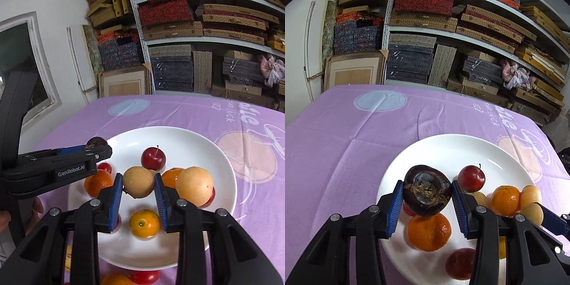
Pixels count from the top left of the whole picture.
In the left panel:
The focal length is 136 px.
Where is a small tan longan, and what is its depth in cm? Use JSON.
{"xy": [138, 182], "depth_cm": 11.4}
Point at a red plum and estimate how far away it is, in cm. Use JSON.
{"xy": [153, 159], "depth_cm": 20.8}
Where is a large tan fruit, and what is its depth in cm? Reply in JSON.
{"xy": [194, 186], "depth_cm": 12.4}
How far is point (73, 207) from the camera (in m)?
0.169
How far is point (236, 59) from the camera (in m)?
0.699
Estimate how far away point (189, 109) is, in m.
0.400
